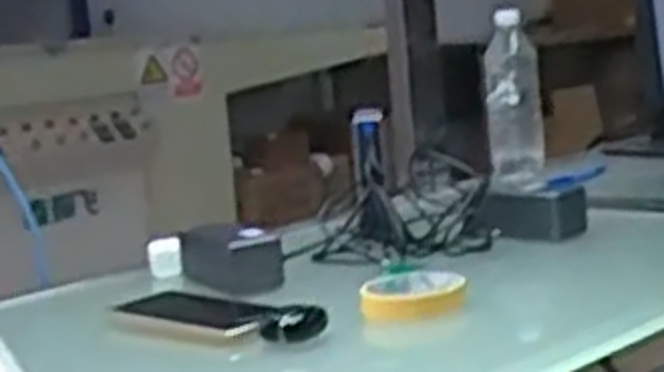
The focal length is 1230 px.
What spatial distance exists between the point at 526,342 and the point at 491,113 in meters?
0.28

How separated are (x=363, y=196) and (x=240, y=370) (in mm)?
305

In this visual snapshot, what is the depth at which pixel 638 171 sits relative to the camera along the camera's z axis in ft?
4.86

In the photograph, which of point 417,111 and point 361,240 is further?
point 417,111

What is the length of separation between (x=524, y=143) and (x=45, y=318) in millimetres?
684

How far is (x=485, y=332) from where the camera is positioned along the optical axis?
4.676ft

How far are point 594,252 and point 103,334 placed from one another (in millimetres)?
683

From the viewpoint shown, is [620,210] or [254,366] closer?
[254,366]

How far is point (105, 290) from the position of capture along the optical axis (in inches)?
44.26

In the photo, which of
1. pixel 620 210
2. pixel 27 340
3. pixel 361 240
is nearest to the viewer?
pixel 27 340

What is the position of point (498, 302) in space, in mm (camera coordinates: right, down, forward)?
(191, 135, 1413)

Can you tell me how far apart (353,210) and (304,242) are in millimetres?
62

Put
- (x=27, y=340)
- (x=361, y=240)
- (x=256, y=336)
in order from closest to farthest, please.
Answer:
(x=256, y=336), (x=27, y=340), (x=361, y=240)

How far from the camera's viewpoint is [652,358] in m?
0.86

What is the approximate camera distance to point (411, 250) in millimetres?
1161

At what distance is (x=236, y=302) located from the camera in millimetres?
1055

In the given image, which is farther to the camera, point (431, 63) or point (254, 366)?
point (431, 63)

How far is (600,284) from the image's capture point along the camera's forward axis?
1460 millimetres

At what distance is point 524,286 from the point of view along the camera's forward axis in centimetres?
142.7

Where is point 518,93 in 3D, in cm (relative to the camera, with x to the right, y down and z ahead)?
(23.0, -11.4, 150.8)

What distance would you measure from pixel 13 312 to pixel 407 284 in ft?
1.12

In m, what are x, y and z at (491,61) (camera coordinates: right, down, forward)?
(0.196, -0.153, 1.500)

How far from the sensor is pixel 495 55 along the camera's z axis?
1.50 metres
